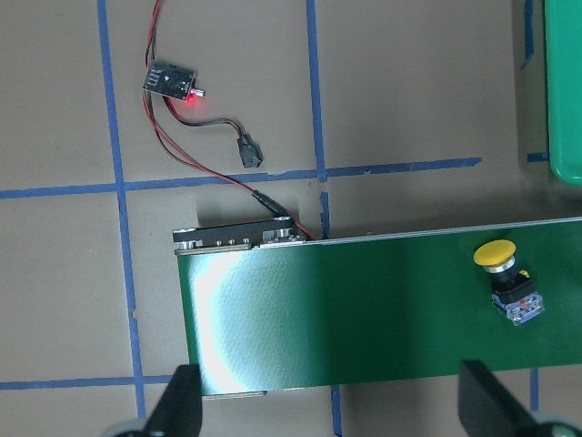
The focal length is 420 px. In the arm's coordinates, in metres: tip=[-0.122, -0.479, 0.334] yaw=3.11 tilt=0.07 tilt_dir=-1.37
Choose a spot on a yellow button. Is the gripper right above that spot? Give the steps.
Yellow button: at (494, 254)
Spot straight below the gripper: (312, 265)
Gap right in the image ≈ 0.181 m
Gap up in the image ≈ 0.009 m
Image right, in the arm's axes = (cos(yaw), sin(yaw)) = (cos(3.11), sin(3.11)) = (-1.000, 0.032)
Image up, in the arm's axes = (-sin(yaw), cos(yaw)) = (-0.032, -1.000)
Move = gap right × image right + gap up × image up = 0.181 × (-1.000, 0.032) + 0.009 × (-0.032, -1.000) = (-0.181, -0.003) m
Target = tip + move = (-0.122, -0.479) + (-0.181, -0.003) = (-0.303, -0.482) m
Length of the move = √((-0.181)² + (-0.003)²) = 0.181 m
Lined up (within 0.02 m)? 0.181 ≥ 0.02, so no
